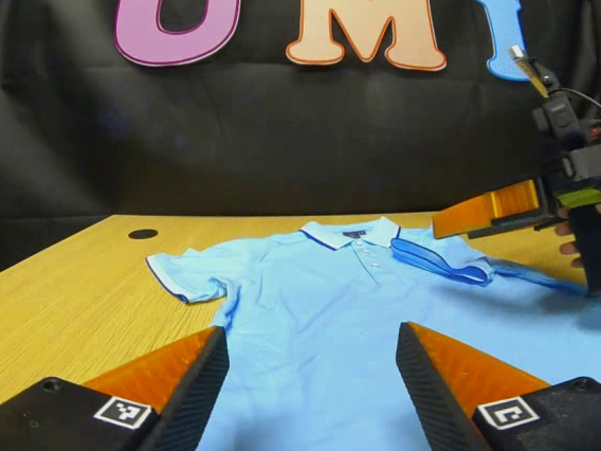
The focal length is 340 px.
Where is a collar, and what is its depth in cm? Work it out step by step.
Position in the image: (381, 229)
Opposite edges: (307, 235), (400, 231)
Size in pixels = sqrt((400 - 307)^2 + (235 - 231)^2) = 93 px
True size: about 15.2 cm
Distance from the camera = focal length * true size / size in pixels = 340 * 15.2 / 93 = 55.6 cm
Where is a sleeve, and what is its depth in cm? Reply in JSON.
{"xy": [197, 274], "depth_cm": 36.9}
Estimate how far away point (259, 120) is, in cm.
61.9
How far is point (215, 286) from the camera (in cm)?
33.5
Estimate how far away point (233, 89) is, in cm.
59.9
